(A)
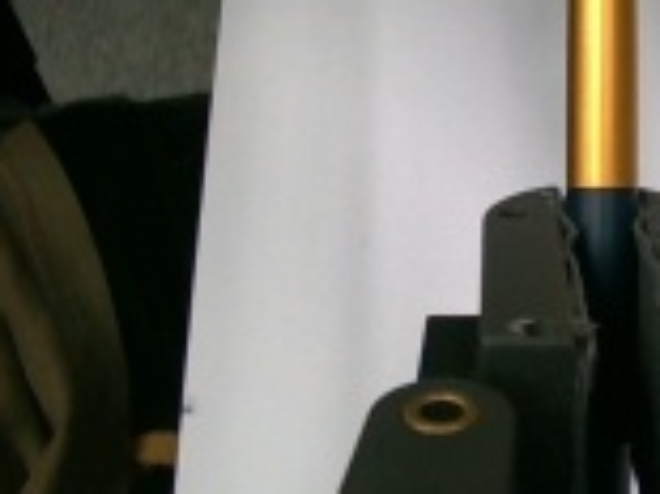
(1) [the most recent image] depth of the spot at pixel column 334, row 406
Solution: 22.7 cm
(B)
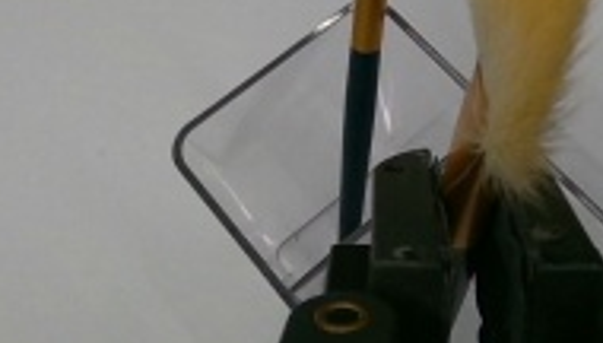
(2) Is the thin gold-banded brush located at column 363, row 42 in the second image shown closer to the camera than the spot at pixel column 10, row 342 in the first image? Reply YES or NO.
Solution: YES
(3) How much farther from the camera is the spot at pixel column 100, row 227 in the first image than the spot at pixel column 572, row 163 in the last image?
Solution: 15.4 cm
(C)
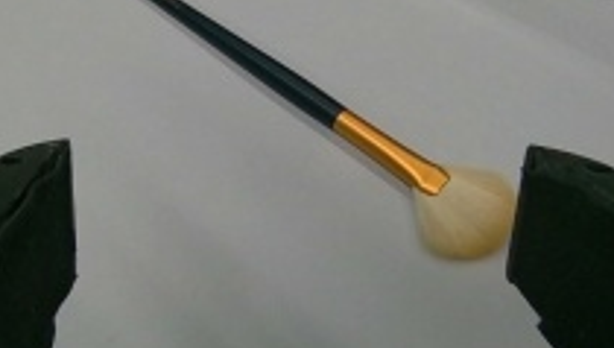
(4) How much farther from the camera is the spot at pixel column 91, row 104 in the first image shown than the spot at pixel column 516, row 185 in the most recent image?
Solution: 29.9 cm
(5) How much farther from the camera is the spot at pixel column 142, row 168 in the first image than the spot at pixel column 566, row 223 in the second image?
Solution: 36.3 cm
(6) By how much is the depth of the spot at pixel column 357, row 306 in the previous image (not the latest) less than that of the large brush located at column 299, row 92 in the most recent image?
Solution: 12.1 cm
